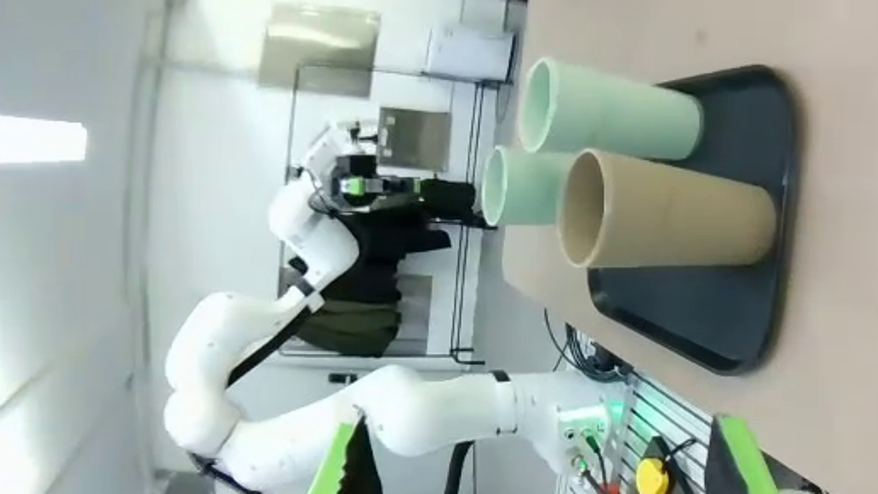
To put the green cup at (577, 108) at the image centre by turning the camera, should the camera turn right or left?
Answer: right
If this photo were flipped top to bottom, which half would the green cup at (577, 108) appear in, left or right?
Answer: right
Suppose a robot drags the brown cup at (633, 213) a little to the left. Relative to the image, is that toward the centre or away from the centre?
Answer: toward the centre
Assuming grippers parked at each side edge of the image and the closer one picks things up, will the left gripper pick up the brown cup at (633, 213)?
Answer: no
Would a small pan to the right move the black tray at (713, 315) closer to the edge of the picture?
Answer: no
